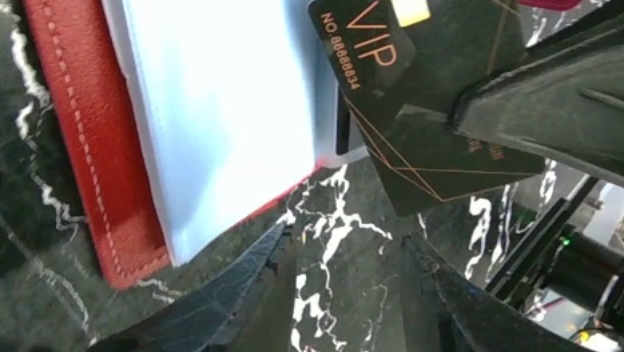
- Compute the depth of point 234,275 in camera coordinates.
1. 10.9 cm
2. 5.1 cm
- 1.
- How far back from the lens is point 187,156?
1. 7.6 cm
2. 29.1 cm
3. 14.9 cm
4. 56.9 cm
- 3.
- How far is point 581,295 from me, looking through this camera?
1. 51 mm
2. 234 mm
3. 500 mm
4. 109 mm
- 3.
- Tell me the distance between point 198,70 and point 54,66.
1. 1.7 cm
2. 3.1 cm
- 2.
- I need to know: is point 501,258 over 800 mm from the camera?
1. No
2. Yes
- 1.
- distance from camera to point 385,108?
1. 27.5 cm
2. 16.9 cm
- 2.
